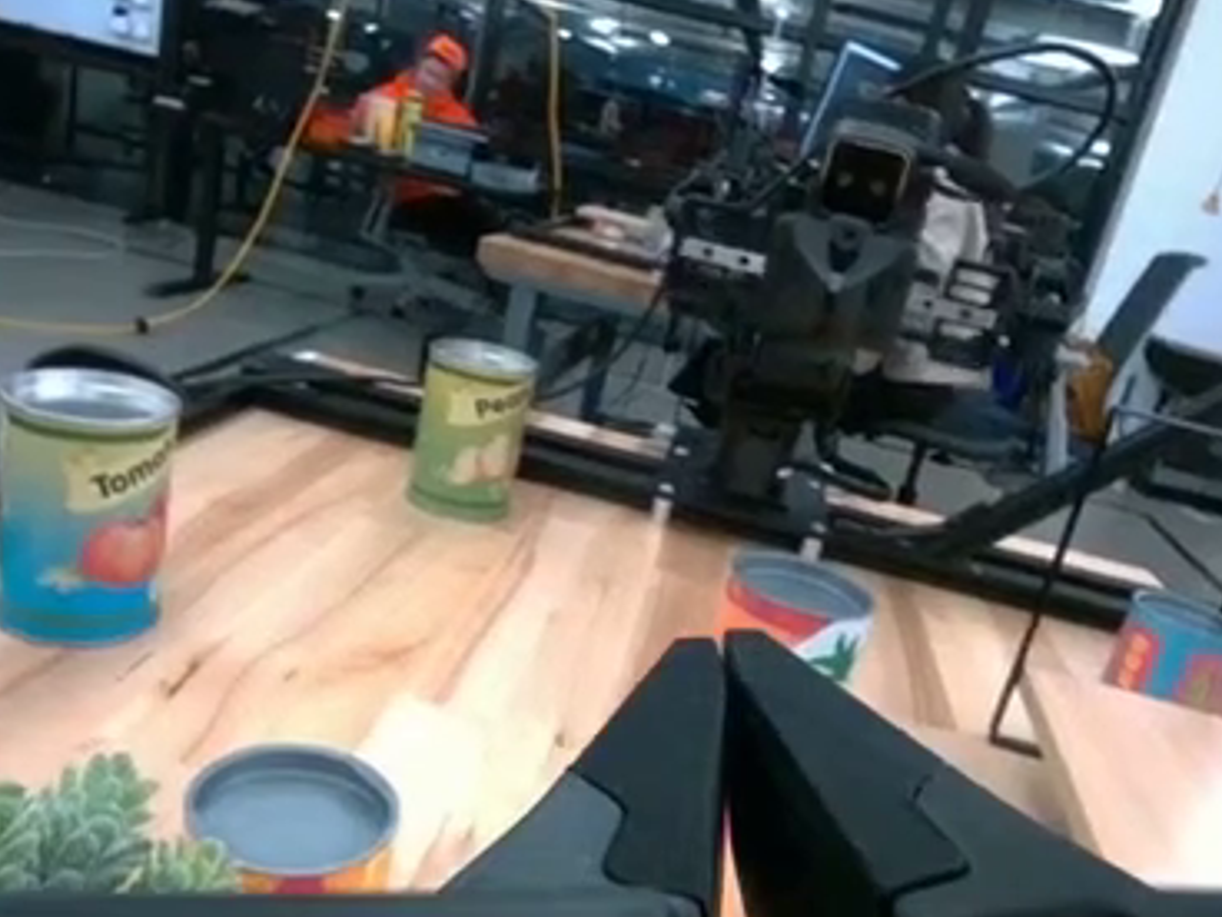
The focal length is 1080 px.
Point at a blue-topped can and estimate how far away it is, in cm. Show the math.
Location: (87, 416)
Opposite edges: (75, 644), (91, 369)
Size in pixels = sqrt((91 - 75)^2 + (644 - 369)^2) = 275 px
Real size: about 11.6 cm
Distance from the camera = focal length * real size / size in pixels = 1080 * 11.6 / 275 = 45.6 cm
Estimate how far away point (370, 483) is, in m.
0.703
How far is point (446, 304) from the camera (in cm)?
432.8
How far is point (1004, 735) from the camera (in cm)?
56.7
